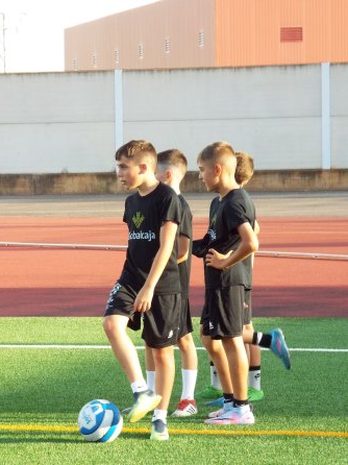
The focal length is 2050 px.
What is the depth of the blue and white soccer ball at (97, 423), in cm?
1096.1
